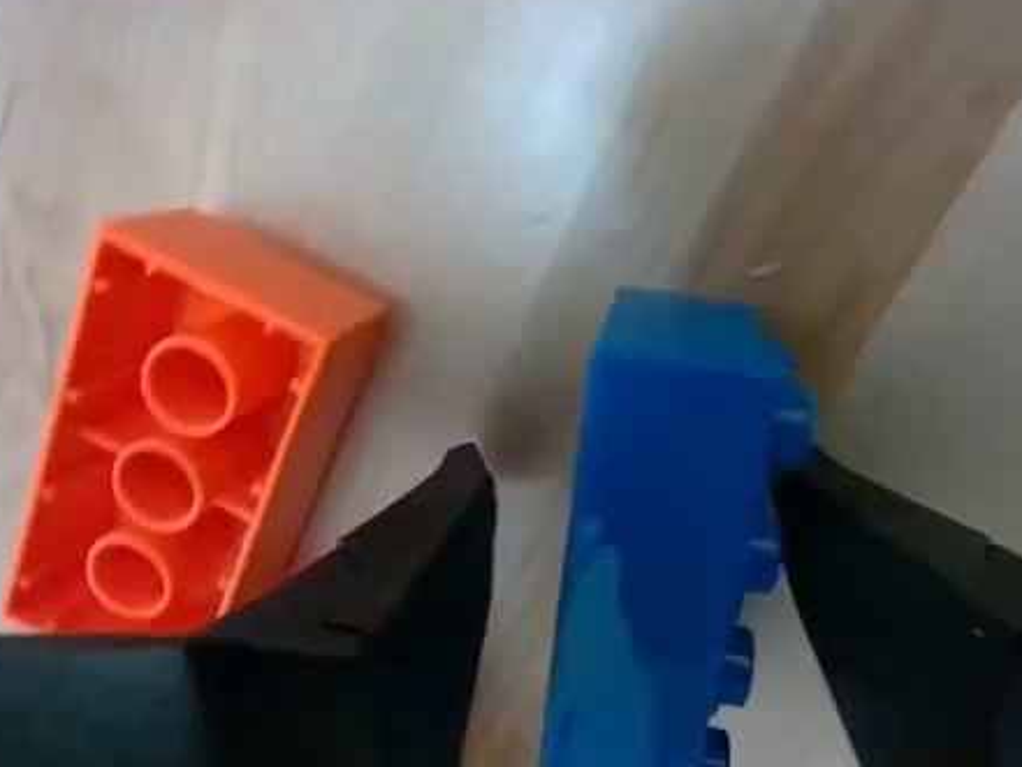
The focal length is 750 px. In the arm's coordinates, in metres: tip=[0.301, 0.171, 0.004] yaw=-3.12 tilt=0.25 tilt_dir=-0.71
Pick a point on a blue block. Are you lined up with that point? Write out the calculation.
Blue block: pixel (673, 510)
Spot straight below the gripper: (634, 487)
Gap right in the picture ≈ 0.006 m
Gap up in the picture ≈ 0.009 m (measured parallel to the ground, though from here the point appears below the landing spot)
Picture right, in the arm's axes = (cos(yaw), sin(yaw)) = (cos(-3.12), sin(-3.12)) = (-1.000, -0.022)
Picture up, in the arm's axes = (-sin(yaw), cos(yaw)) = (0.022, -1.000)
Move = gap right * picture right + gap up * picture up = 0.006 * (-1.000, -0.022) + 0.009 * (0.022, -1.000) = (-0.006, -0.009) m
New position = tip + move = (0.301, 0.171) + (-0.006, -0.009) = (0.295, 0.162) m
Distance to move = sqrt((-0.006)^2 + (-0.009)^2) = 0.011 m
Lined up (within 0.02 m)? 0.011 < 0.02, so yes
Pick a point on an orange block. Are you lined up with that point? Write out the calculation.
Orange block: pixel (188, 455)
Spot straight below the gripper: (634, 487)
Gap right in the picture ≈ -0.052 m
Gap up in the picture ≈ 0.011 m
Picture right, in the arm's axes = (cos(yaw), sin(yaw)) = (cos(-3.12), sin(-3.12)) = (-1.000, -0.022)
Picture up, in the arm's axes = (-sin(yaw), cos(yaw)) = (0.022, -1.000)
Move = gap right * picture right + gap up * picture up = -0.052 * (-1.000, -0.022) + 0.011 * (0.022, -1.000) = (0.052, -0.010) m
New position = tip + move = (0.301, 0.171) + (0.052, -0.010) = (0.353, 0.161) m
Distance to move = sqrt(0.052^2 + (-0.010)^2) = 0.053 m
Lined up (within 0.02 m)? 0.053 >= 0.02, so no
